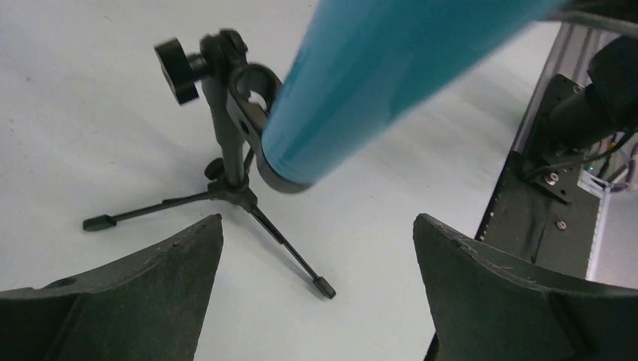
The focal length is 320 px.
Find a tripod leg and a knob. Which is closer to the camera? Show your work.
Tripod leg: at (320, 282), depth ≈ 27.7 cm
Knob: at (180, 77), depth ≈ 12.8 cm
Compare the depths: 12.8 < 27.7
Closer: knob
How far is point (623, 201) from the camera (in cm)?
39.6
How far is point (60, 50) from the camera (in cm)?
32.9
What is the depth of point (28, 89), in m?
0.307
